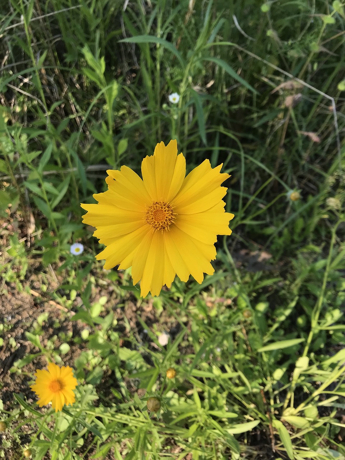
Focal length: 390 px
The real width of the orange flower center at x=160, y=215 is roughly 1.0 cm.
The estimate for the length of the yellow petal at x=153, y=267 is 2.3 cm.
